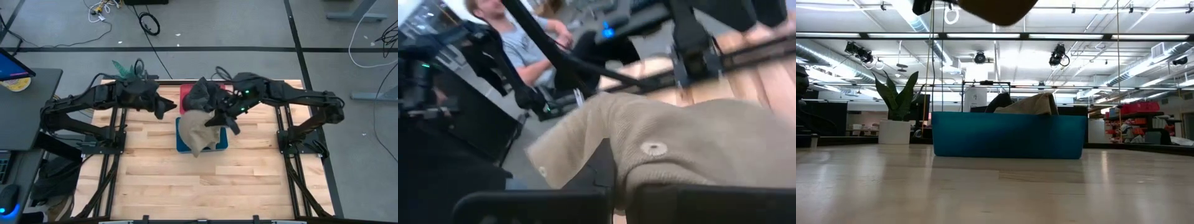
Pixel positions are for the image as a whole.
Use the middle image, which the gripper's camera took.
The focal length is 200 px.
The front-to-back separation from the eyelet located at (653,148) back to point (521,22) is 0.451 meters.
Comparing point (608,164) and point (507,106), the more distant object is point (507,106).
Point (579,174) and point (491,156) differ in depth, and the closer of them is point (579,174).
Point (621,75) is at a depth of 0.638 meters.
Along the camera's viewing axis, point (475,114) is 2.176 meters out.
